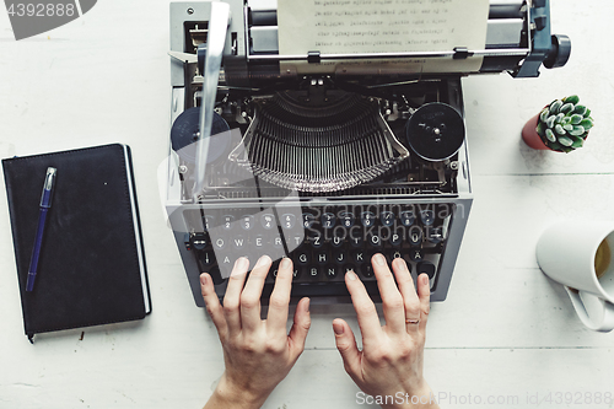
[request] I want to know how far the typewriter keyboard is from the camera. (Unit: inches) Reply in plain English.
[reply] Estimated at 20.8 inches.
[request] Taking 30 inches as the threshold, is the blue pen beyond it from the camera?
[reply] No
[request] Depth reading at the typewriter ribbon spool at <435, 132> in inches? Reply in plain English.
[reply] It's roughly 18.9 inches from the lens.
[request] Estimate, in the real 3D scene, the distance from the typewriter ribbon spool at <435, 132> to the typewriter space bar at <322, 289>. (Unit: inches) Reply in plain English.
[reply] Estimated: 7.9 inches.
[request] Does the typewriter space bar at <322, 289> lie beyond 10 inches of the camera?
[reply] Yes
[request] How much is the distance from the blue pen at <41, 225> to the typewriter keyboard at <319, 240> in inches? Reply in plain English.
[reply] Looks like 12.1 inches.
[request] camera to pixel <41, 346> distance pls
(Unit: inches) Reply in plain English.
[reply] It's about 23.6 inches away.
